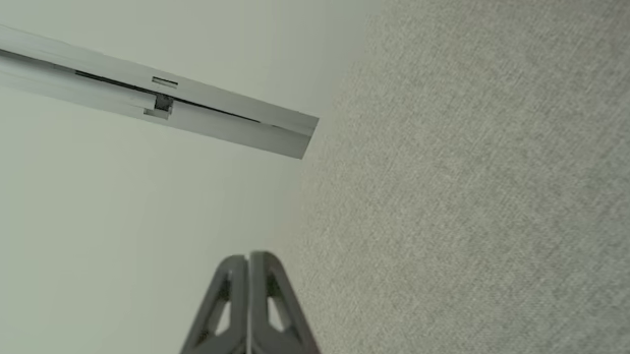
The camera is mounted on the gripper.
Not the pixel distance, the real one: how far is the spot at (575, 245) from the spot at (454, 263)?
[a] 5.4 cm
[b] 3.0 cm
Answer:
a
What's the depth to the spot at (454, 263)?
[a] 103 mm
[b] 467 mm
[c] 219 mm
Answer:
c
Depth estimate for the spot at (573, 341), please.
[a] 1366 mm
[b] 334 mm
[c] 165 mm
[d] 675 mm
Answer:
c
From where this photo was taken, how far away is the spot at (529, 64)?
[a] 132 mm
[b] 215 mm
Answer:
b
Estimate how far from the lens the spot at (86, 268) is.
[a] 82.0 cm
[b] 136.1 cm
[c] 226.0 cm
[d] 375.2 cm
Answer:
a
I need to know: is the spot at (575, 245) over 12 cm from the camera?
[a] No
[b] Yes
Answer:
b
